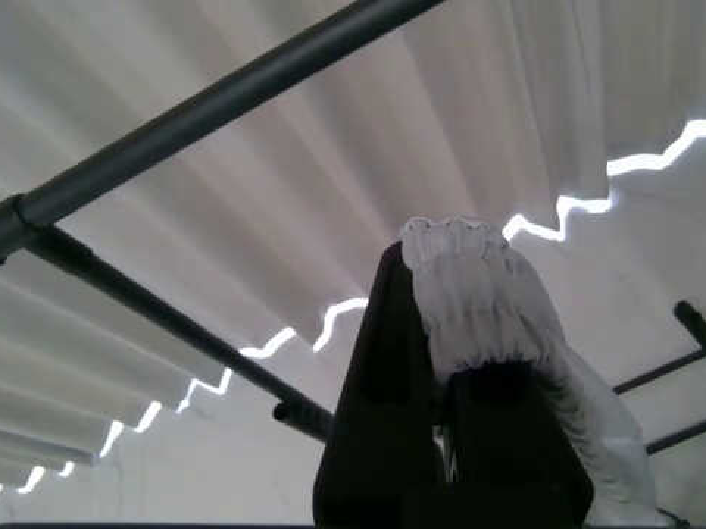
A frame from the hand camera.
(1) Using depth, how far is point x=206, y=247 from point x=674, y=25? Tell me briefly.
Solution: About 48.4 inches, straight-line.
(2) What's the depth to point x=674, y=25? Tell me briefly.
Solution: About 41.5 inches.
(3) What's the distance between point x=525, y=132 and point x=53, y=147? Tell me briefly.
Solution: Estimated: 41.0 inches.
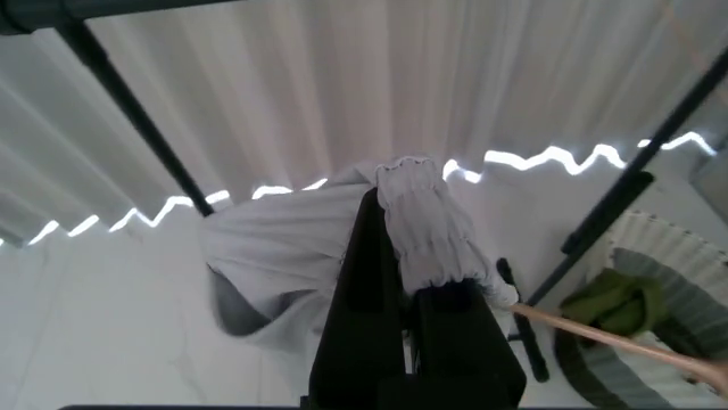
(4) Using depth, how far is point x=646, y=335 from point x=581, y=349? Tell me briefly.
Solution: About 12.2 inches, straight-line.
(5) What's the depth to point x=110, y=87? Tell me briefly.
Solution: About 15.0 inches.
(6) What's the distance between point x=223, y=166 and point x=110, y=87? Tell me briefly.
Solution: Estimated: 39.7 inches.
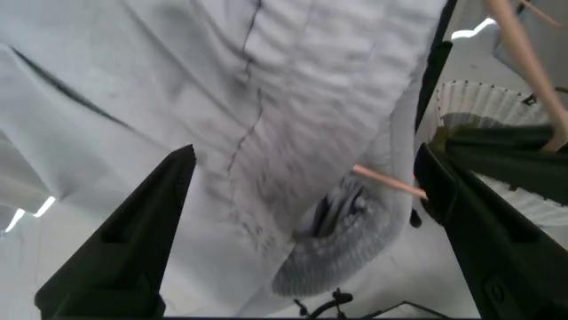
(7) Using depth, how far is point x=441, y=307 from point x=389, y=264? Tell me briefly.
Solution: About 8.6 inches, straight-line.
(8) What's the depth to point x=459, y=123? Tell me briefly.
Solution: About 42.4 inches.
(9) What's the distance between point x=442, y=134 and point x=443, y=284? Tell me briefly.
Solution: Estimated: 24.2 inches.
